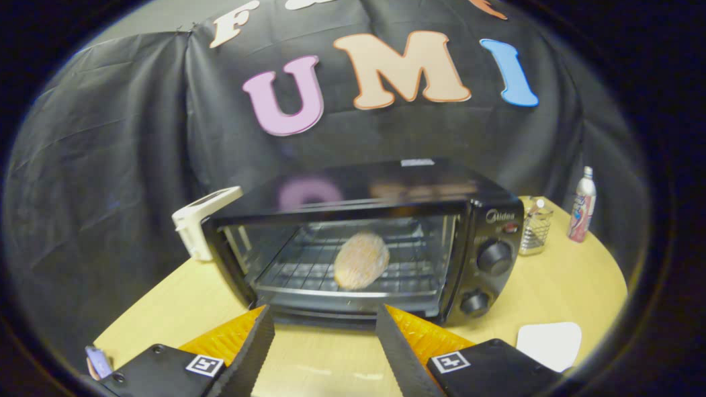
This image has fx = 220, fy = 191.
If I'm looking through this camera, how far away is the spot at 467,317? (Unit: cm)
18.7 cm.

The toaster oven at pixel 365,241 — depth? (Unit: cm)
24.4 cm.

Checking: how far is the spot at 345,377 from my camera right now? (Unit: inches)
6.6 in.

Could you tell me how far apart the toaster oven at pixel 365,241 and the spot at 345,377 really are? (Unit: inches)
7.5 in.

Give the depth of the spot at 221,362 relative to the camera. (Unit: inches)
2.0 in.

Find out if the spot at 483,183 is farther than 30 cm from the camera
No.

